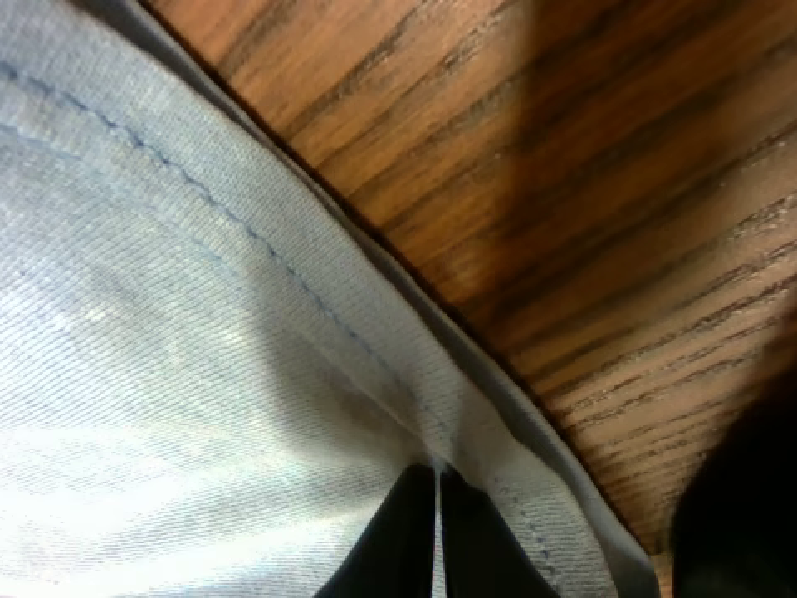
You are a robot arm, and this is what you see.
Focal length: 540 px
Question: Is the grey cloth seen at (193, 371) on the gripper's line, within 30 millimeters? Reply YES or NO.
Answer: NO

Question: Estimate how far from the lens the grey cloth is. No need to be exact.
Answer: roughly 85 millimeters

